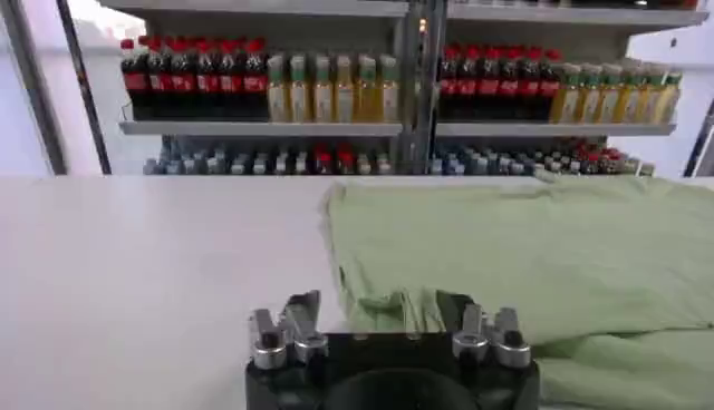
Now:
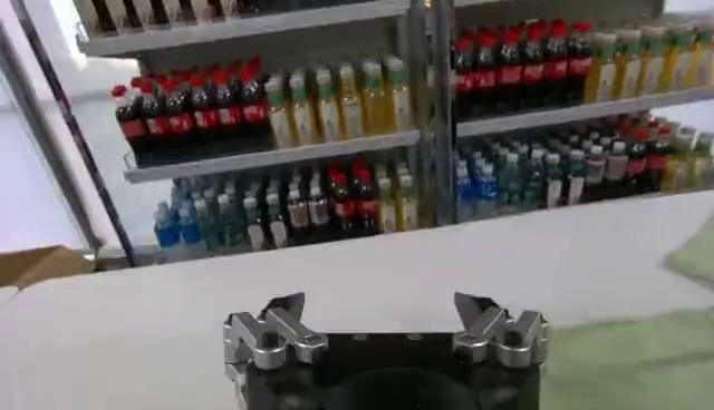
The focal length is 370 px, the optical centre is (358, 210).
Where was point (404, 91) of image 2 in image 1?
[393, 87]
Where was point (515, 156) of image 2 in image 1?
[485, 161]
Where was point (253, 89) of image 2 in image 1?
[256, 63]
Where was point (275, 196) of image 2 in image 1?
[261, 167]
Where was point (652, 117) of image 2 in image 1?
[606, 147]
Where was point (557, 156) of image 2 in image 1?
[521, 166]
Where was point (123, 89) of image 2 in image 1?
[131, 44]
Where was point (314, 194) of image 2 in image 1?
[299, 169]
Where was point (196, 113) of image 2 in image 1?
[199, 76]
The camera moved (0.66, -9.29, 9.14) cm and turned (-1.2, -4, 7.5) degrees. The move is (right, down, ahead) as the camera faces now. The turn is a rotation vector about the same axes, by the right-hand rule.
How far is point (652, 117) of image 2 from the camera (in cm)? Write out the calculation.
Same point in image 1: (606, 147)
Lens distortion: small
With the camera's turn undone = (606, 147) rotated by (1.2, 4, -7.5) degrees = (635, 100)
Shift in x = 635 - 652 = -17 px
Pixels from centre = 635 - 358 = 277 px
Depth = (focal length * move right - pixels from centre * move ahead) / shift = (370 * 0.66 - 277 * 9.14) / (-17) = (244.2 - 2531.78) / (-17) = -2287.58 / (-17) = 134.6 cm
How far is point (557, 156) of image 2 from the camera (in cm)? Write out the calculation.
Same point in image 1: (521, 166)
Lens distortion: small
With the camera's turn undone = (521, 166) rotated by (1.2, 4, -7.5) degrees = (545, 133)
Shift in y = 133 - 156 = -23 px
Pixels from centre = 133 - 210 = -77 px
Depth = (focal length * move down - pixels from centre * move ahead) / shift = (370 * (-9.29) - (-77) * 9.14) / (-23) = (-3437.3 - (-703.78)) / (-23) = -2733.52 / (-23) = 118.8 cm
